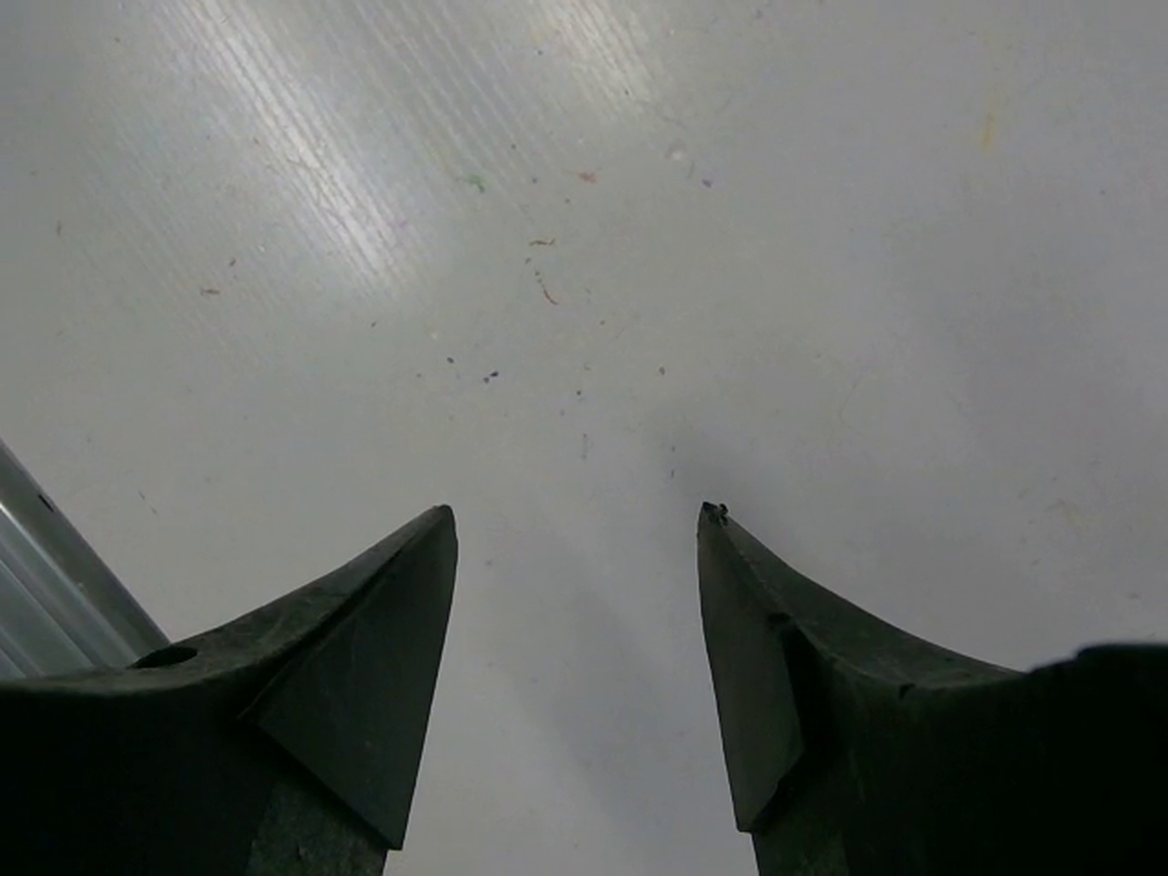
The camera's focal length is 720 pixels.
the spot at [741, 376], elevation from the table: 0.0 centimeters.
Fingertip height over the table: 12.3 centimeters.
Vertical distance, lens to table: 26.4 centimeters.
